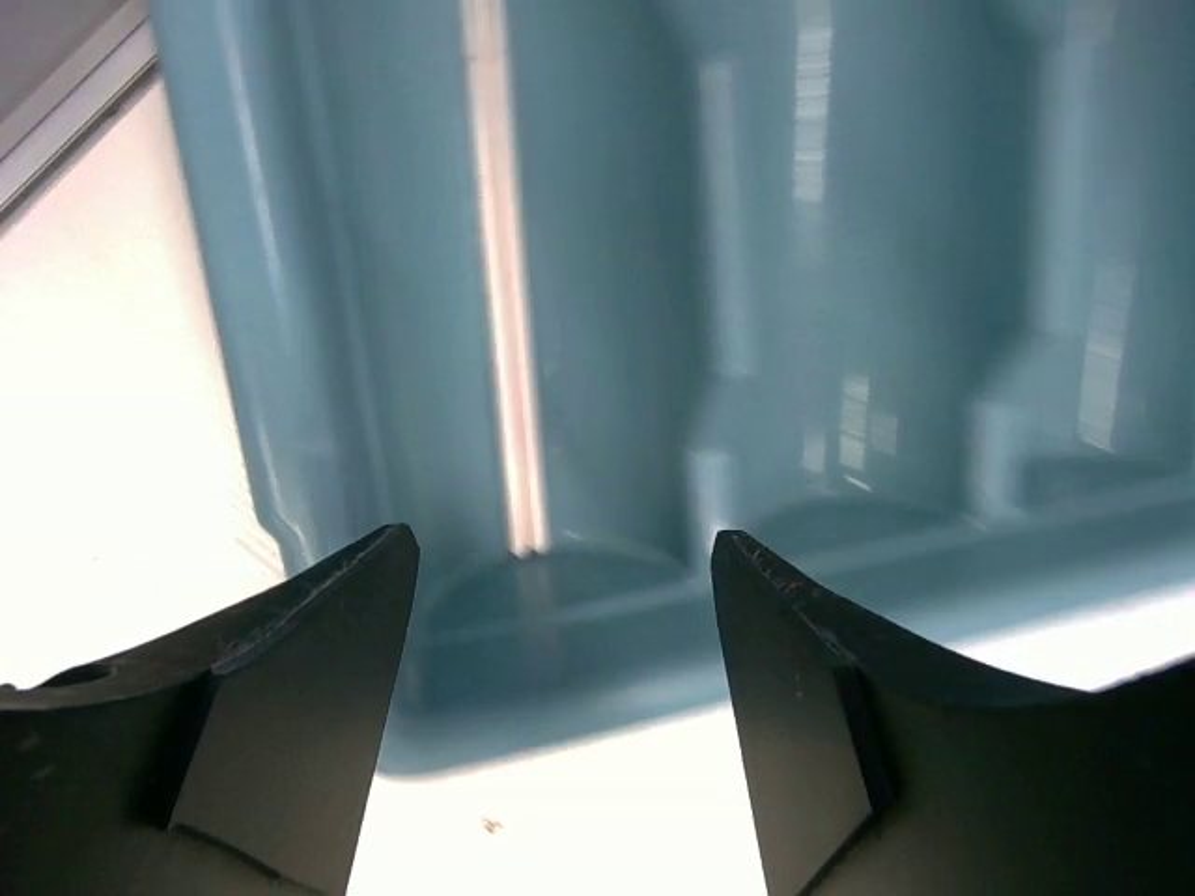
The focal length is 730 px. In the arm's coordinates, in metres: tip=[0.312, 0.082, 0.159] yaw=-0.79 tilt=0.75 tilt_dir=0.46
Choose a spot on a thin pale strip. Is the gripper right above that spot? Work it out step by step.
Thin pale strip: pixel (501, 282)
Spot straight below the gripper: (478, 445)
Gap right in the image ~ 0.010 m
Gap up in the image ~ 0.060 m
Image right, in the arm's axes = (cos(yaw), sin(yaw)) = (cos(-0.79), sin(-0.79)) = (0.704, -0.710)
Image up, in the arm's axes = (-sin(yaw), cos(yaw)) = (0.710, 0.704)
Move = gap right * image right + gap up * image up = 0.010 * (0.704, -0.710) + 0.060 * (0.710, 0.704) = (0.050, 0.035) m
Target = tip + move = (0.312, 0.082) + (0.050, 0.035) = (0.362, 0.117) m
Length of the move = sqrt(0.050**2 + 0.035**2) = 0.061 m
Lined up (within 0.02 m)? 0.061 >= 0.02, so no
